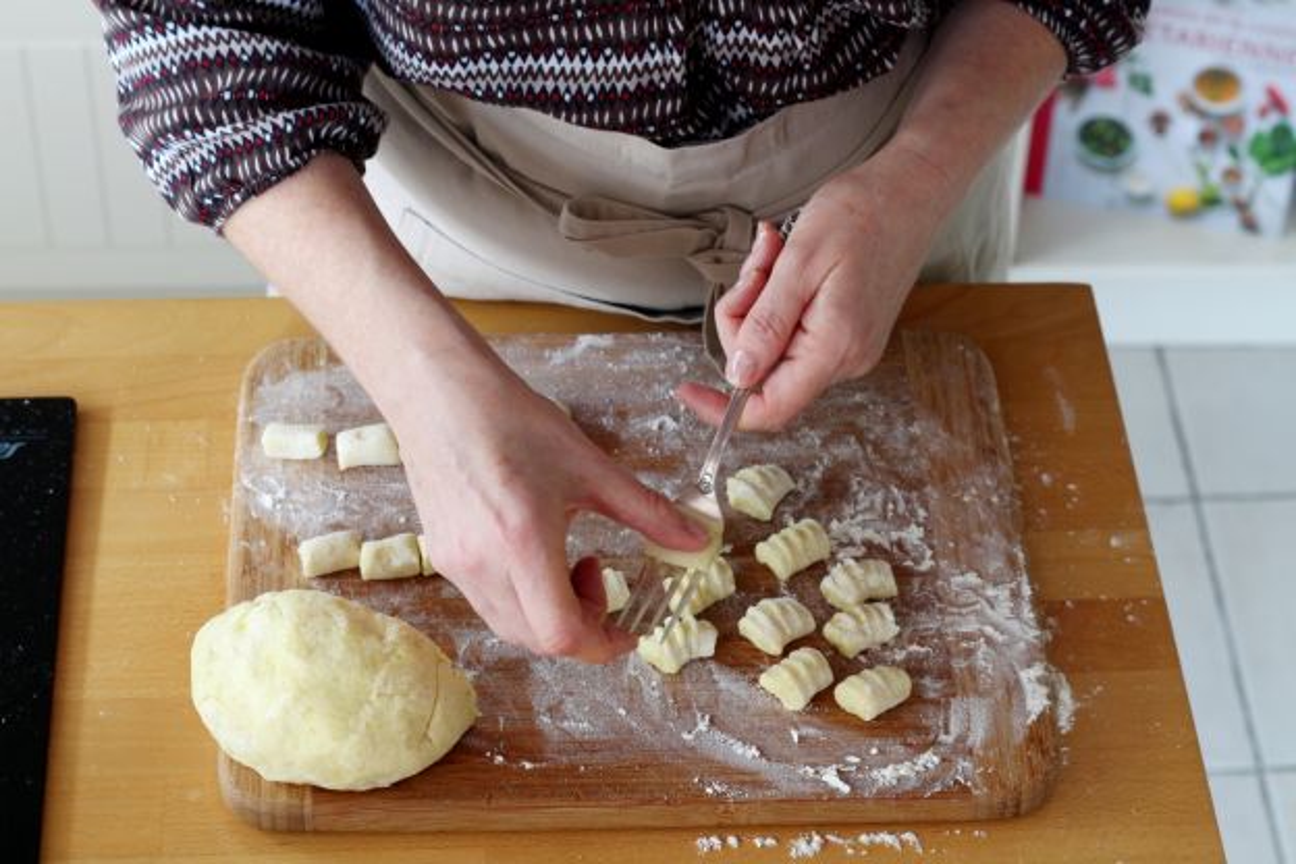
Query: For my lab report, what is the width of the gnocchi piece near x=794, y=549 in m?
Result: 0.02
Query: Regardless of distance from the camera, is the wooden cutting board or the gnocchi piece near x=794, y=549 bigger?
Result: wooden cutting board
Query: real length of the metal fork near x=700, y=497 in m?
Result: 0.20
